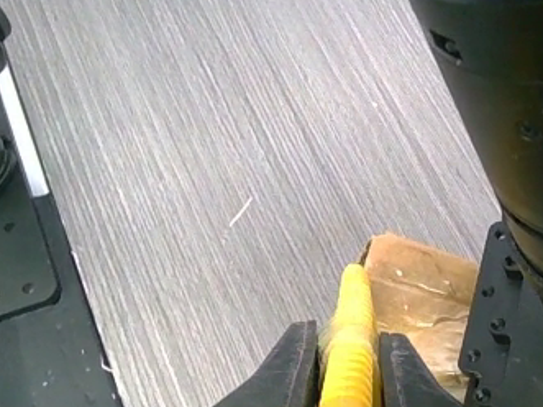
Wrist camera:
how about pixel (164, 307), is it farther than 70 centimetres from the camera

Nope

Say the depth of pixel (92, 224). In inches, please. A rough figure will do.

16 inches

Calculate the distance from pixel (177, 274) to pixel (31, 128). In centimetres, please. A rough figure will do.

14 centimetres

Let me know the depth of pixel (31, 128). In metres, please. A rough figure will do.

0.43 metres

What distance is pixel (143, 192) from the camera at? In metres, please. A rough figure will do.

0.41 metres

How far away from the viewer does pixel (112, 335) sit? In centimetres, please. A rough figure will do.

37 centimetres

